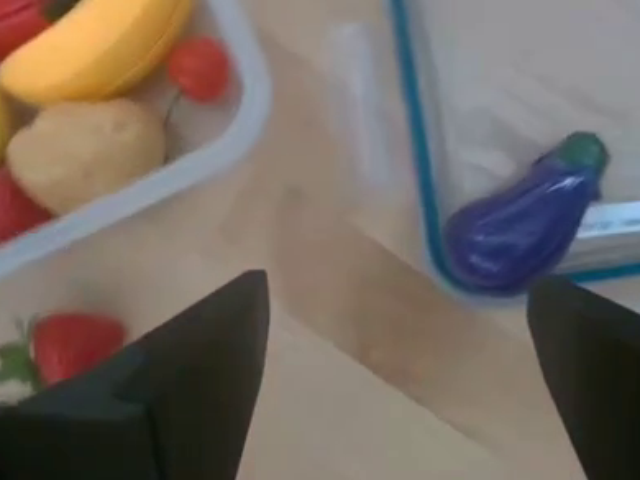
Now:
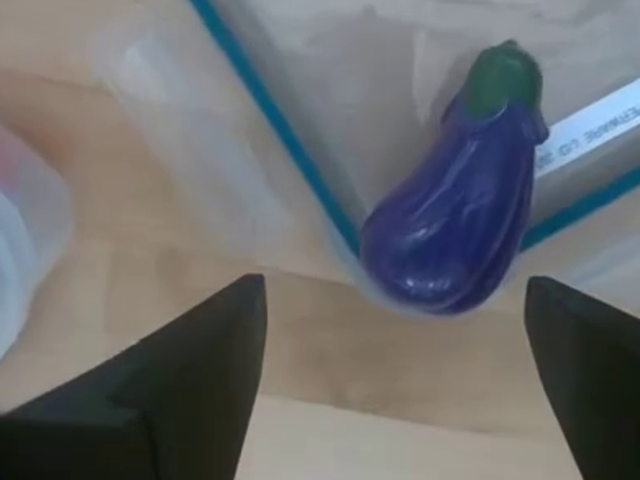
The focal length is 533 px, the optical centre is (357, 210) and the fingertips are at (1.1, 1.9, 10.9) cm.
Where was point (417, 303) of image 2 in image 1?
[472, 277]
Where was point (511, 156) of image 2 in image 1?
[568, 206]
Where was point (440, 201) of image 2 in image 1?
[513, 213]
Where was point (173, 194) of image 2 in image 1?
[321, 152]
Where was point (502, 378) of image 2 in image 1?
[493, 389]
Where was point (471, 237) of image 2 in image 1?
[521, 248]
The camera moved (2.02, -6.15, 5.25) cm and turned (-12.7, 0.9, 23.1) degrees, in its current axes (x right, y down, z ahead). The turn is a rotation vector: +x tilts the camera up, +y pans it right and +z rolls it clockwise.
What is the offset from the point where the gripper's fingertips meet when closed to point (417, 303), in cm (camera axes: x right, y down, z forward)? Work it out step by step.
In image 1: (472, 277)
Lens distortion: small
Corrected for the turn = (472, 277) rotated by (12.7, -0.9, -23.1) degrees = (458, 112)
Shift in y = 112 − 303 = -191 px
Pixels from centre = 112 − 210 = -98 px
Depth = (focal length × move down − pixels from centre × move ahead) ÷ shift = (533 × (-6.15) − (-98) × 5.25) ÷ (-191) = (-3277.95 − (-514.5)) ÷ (-191) = -2763.45 ÷ (-191) = 14.5 cm
Right of the camera = (x − centre x) × depth ÷ focal length = (417 − 357) × 14.5 ÷ 533 = 1.6 cm
Down from the camera = (y − centre y) × depth ÷ focal length = (303 − 210) × 14.5 ÷ 533 = 2.5 cm
Offset = (right, down, depth) − fingertips = (1.6, 2.5, 14.5) − (1.1, 1.9, 10.9) = (0.5, 0.6, 3.6) cm
Between the fingers? no
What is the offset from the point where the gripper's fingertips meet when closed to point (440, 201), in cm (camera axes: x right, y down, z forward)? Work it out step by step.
In image 1: (513, 213)
Lens distortion: small
Corrected for the turn = (513, 213) rotated by (12.7, -0.9, -23.1) degrees = (474, 34)
Shift in y = 34 − 201 = -167 px
Pixels from centre = 34 − 210 = -176 px
Depth = (focal length × move down − pixels from centre × move ahead) ÷ shift = (533 × (-6.15) − (-176) × 5.25) ÷ (-167) = (-3277.95 − (-924)) ÷ (-167) = -2353.95 ÷ (-167) = 14.1 cm
Right of the camera = (x − centre x) × depth ÷ focal length = (440 − 357) × 14.1 ÷ 533 = 2.2 cm
Down from the camera = (y − centre y) × depth ÷ focal length = (201 − 210) × 14.1 ÷ 533 = -0.2 cm
Offset = (right, down, depth) − fingertips = (2.2, -0.2, 14.1) − (1.1, 1.9, 10.9) = (1.1, -2.1, 3.2) cm
Between the fingers? no
